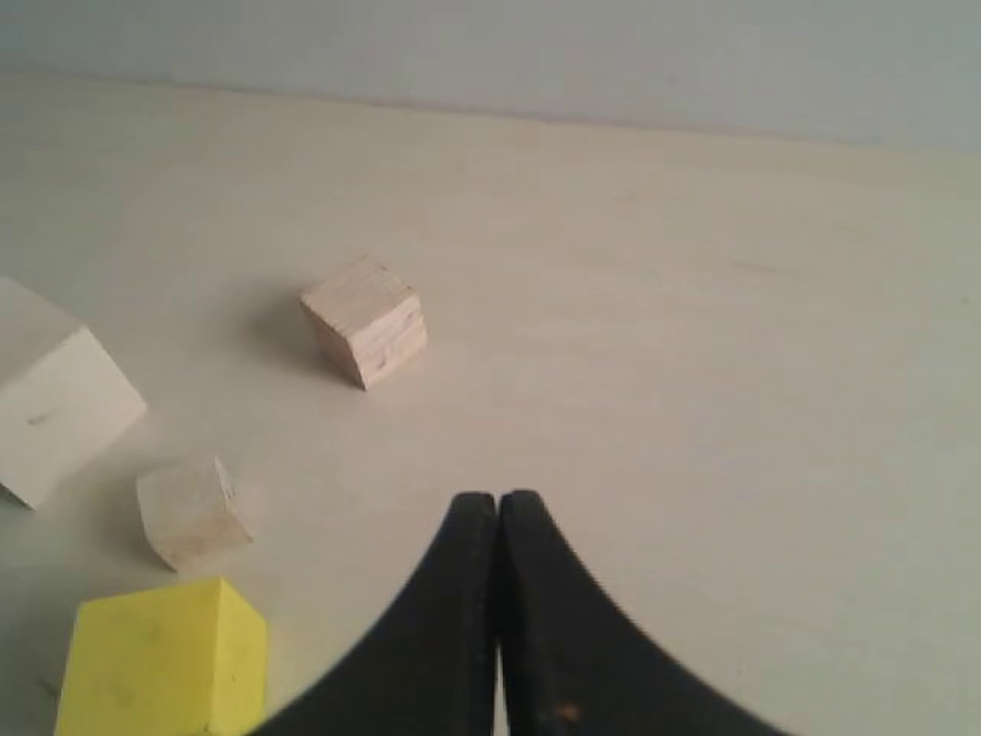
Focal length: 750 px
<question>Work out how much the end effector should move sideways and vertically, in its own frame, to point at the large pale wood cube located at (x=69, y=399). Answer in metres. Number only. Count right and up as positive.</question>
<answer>-0.215, -0.094</answer>
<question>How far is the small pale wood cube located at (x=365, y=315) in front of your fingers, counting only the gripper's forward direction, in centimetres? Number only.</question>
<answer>30.1</answer>
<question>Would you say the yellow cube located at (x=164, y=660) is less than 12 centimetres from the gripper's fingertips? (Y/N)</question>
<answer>N.</answer>
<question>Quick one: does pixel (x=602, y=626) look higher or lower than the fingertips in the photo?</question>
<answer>Lower.</answer>
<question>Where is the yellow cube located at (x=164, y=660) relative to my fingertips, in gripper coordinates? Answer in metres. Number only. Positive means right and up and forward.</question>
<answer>-0.127, -0.150, 0.138</answer>
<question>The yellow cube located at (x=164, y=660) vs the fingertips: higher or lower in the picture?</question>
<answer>Lower.</answer>
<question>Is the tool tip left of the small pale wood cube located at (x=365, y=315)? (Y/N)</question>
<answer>N.</answer>
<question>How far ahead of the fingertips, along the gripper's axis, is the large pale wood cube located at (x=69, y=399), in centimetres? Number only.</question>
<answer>26.1</answer>
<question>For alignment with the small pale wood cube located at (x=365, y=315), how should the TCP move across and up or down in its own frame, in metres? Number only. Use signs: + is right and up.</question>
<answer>-0.067, -0.062</answer>
